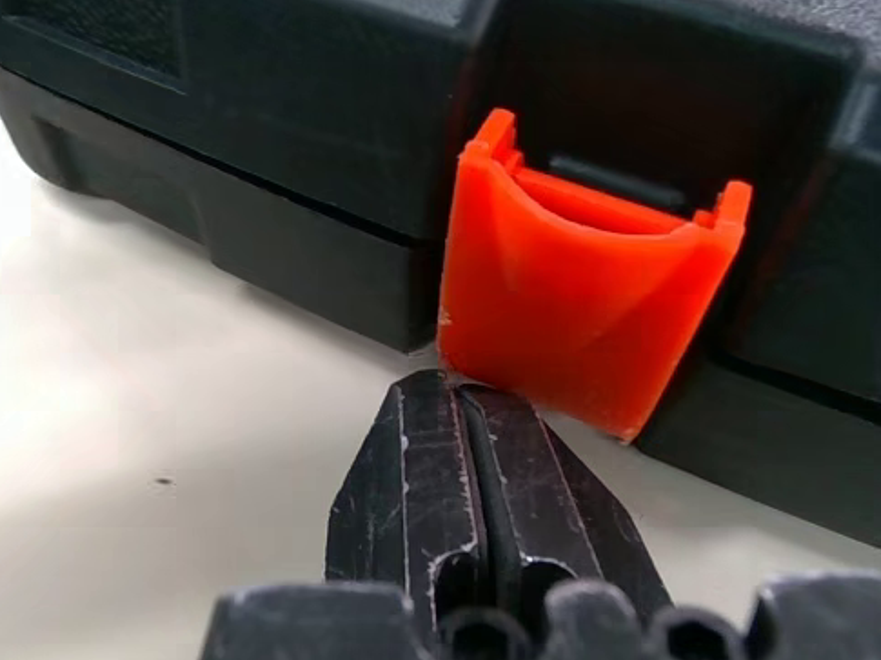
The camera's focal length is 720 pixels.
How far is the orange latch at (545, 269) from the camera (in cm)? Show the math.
Real size ≈ 2.6 cm
Opposite edges: (447, 240), (703, 317)
Size in pixels = √((703 - 447)² + (317 - 240)²) = 267 px
Distance from the camera = focal length × real size / size in pixels = 720 × 2.6 / 267 = 7.0 cm
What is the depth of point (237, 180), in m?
0.096
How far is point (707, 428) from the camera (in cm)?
8.9
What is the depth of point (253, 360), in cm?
11.0
